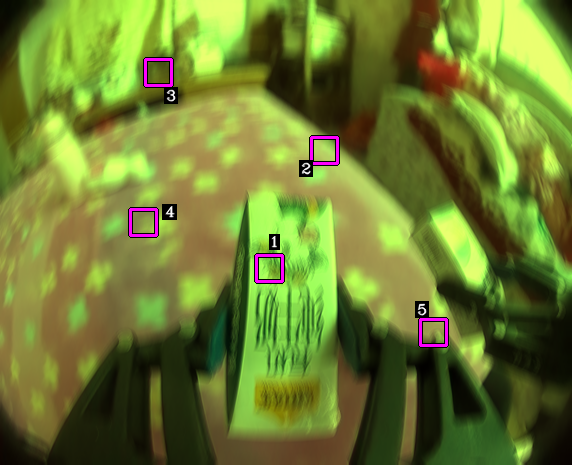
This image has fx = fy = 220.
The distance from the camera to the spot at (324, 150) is 14.9 in.
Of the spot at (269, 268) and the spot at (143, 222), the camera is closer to the spot at (269, 268).
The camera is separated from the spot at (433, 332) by 7.0 in.
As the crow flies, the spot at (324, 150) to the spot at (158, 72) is 56.8 in.
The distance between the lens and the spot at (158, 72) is 39.4 in.
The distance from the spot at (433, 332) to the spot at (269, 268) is 8.2 in.
